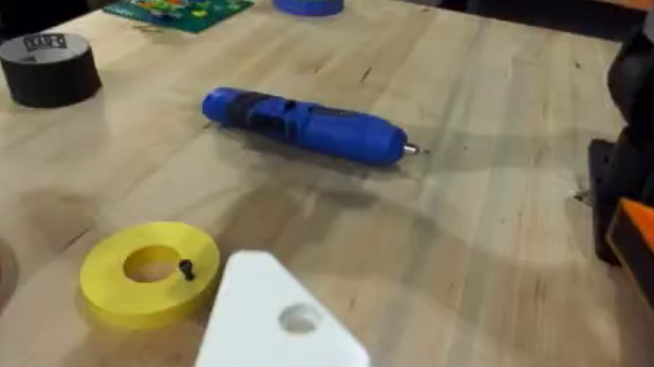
What's the real length of the blue screwdriver, longest dimension?
approx. 215 mm

How far does the camera sit from the blue screwdriver?
approx. 496 mm

Tell me how wide the blue screwdriver is.
approx. 44 mm

What depth does the camera see the bare white holder at?
approx. 124 mm

Of the black tape roll and the small dark screw, which one is farther from the camera?
the black tape roll

